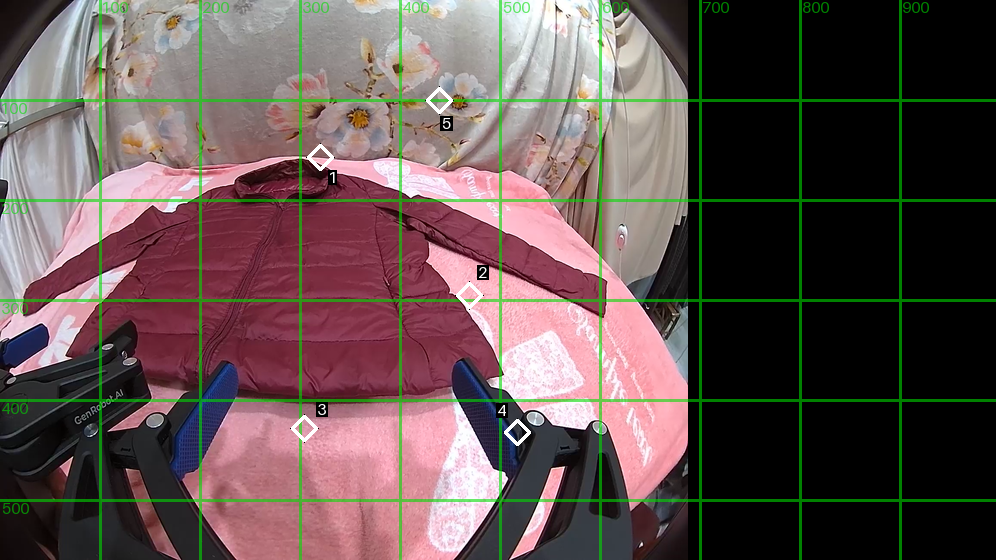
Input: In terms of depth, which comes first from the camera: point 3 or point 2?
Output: point 3
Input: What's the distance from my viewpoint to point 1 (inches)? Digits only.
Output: 29.5
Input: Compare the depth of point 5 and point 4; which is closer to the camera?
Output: point 4
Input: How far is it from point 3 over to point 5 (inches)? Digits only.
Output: 32.5
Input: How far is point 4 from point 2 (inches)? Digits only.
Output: 11.6
